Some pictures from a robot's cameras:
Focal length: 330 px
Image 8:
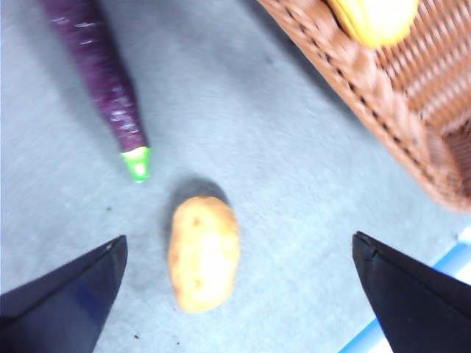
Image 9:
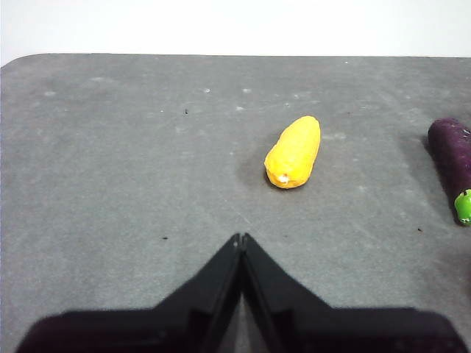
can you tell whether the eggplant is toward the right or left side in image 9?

right

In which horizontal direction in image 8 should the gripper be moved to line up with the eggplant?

left

